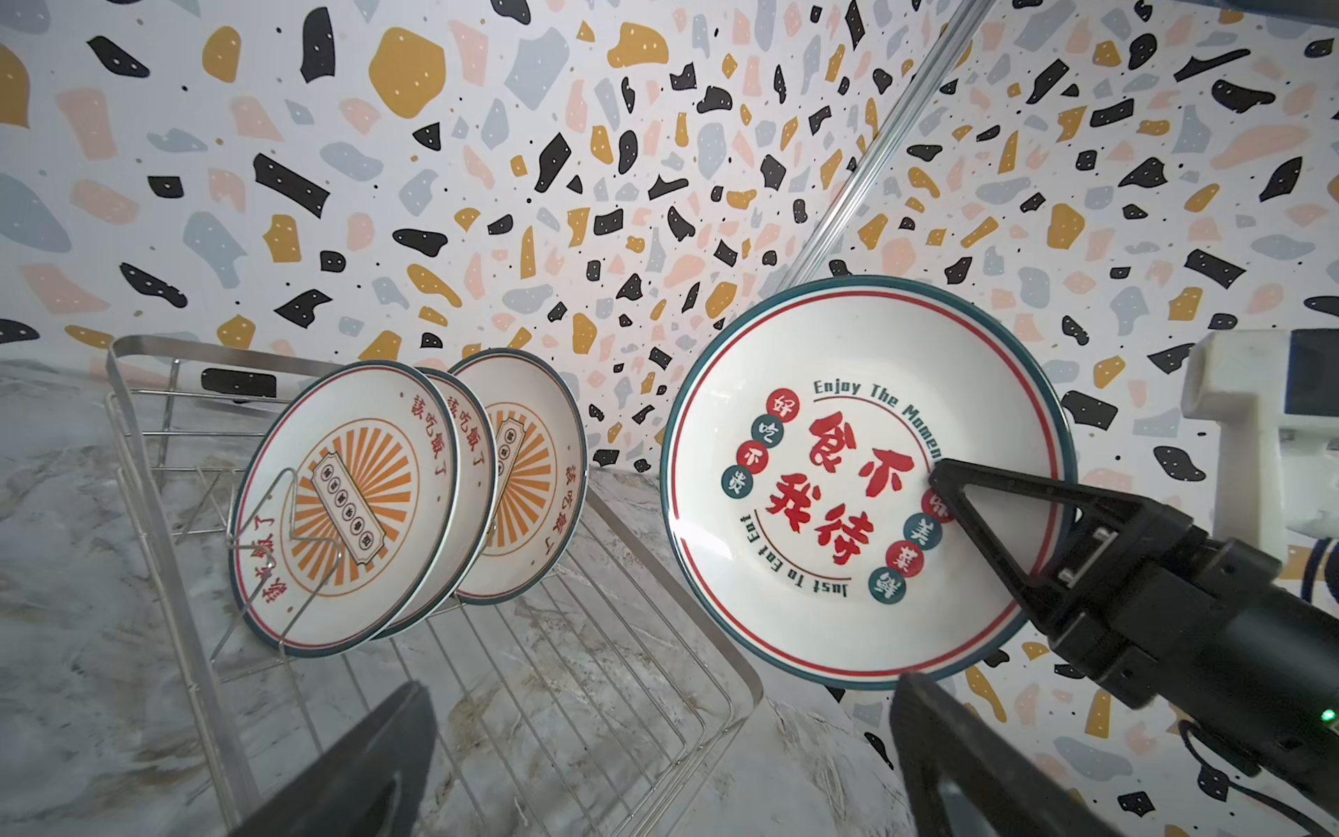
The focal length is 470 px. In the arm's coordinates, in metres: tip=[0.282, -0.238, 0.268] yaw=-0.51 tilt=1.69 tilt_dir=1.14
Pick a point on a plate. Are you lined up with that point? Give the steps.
Plate: pixel (867, 376)
Spot straight below the gripper: below the picture
Gap right in the picture ≈ 0.082 m
Gap up in the picture ≈ 0.179 m
Picture right, in the arm's axes = (cos(yaw), sin(yaw)) = (cos(-0.51), sin(-0.51)) = (0.873, -0.488)
Picture up, in the arm's axes = (-sin(yaw), cos(yaw)) = (0.488, 0.873)
Move = gap right × picture right + gap up × picture up = 0.082 × (0.873, -0.488) + 0.179 × (0.488, 0.873) = (0.159, 0.116) m
Goal = tip + move = (0.282, -0.238) + (0.159, 0.116) = (0.441, -0.122) m
Distance to move = √(0.159² + 0.116²) = 0.197 m
Lined up (within 0.02 m)? 0.197 ≥ 0.02, so no
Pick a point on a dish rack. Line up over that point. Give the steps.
Dish rack: pixel (593, 690)
Spot straight below the gripper: below the picture
Gap right in the picture ≈ 0.088 m
Gap up in the picture ≈ 0.267 m
Picture right, in the arm's axes = (cos(yaw), sin(yaw)) = (cos(-0.51), sin(-0.51)) = (0.873, -0.488)
Picture up, in the arm's axes = (-sin(yaw), cos(yaw)) = (0.488, 0.873)
Move = gap right × picture right + gap up × picture up = 0.088 × (0.873, -0.488) + 0.267 × (0.488, 0.873) = (0.207, 0.190) m
Goal = tip + move = (0.282, -0.238) + (0.207, 0.190) = (0.489, -0.048) m
Distance to move = √(0.207² + 0.190²) = 0.281 m
Lined up before moving (within 0.02 m)? 0.281 ≥ 0.02, so no
